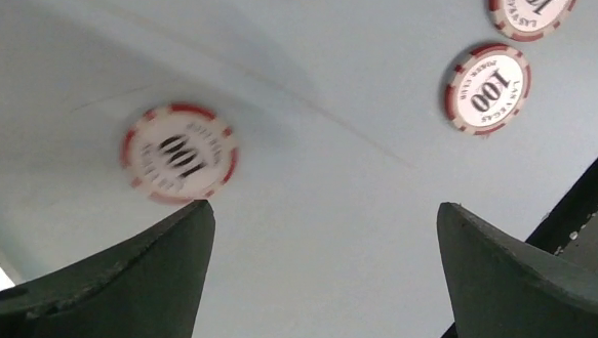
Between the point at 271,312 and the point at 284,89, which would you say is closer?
the point at 284,89

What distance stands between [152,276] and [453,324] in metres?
0.214

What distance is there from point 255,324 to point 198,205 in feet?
0.330

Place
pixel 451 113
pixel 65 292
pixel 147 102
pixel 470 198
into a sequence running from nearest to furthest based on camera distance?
pixel 65 292 → pixel 147 102 → pixel 451 113 → pixel 470 198

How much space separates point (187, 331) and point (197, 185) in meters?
0.061

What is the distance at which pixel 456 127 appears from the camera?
185 mm

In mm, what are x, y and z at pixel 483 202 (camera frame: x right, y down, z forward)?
(92, 17, 213)

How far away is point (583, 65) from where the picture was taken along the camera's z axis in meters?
0.187

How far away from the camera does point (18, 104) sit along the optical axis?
0.145m

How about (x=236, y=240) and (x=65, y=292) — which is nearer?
(x=65, y=292)

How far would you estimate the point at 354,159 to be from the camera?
18.3cm

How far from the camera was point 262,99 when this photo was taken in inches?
6.38

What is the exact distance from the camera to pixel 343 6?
0.497ft

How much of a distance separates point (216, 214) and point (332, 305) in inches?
3.26

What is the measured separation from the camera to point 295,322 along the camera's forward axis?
22.3cm

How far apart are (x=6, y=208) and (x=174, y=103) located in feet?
0.229

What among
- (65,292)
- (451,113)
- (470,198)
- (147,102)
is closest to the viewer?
(65,292)

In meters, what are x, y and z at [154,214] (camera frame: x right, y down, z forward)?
(-0.056, 0.018, 0.175)

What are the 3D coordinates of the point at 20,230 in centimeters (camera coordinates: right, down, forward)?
(-10.0, 2.2, 16.6)

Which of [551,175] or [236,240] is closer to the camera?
[236,240]

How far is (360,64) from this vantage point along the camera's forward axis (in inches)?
6.44

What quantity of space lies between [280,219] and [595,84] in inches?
6.20

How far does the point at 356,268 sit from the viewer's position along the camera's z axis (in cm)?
21.5
